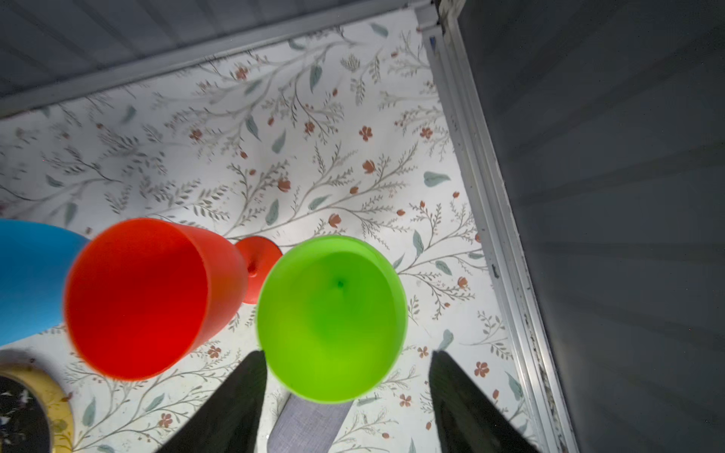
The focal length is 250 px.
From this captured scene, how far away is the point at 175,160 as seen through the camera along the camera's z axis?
31.7 cm

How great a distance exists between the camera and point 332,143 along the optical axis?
0.32m

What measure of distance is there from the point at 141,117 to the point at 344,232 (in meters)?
0.29

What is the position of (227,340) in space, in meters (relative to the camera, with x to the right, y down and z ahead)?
(-0.143, 0.132, 0.300)

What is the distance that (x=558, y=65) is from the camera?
0.23 meters

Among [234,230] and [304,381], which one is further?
[234,230]

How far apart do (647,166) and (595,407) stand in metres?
0.26

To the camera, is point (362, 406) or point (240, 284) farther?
point (362, 406)

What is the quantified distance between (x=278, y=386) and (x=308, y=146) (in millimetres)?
269

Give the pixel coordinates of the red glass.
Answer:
(149, 298)

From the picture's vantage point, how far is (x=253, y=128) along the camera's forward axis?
31.8 cm

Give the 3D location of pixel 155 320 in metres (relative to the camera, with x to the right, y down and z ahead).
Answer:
(-0.133, 0.065, 0.176)

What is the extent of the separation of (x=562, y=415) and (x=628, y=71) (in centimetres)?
38.1

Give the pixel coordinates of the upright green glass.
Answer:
(329, 317)

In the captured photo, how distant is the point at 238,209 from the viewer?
12.24 inches

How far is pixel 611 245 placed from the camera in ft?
0.73

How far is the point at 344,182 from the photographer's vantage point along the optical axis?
1.020ft

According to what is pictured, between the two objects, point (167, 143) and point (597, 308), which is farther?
point (167, 143)

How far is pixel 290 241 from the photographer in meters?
0.31
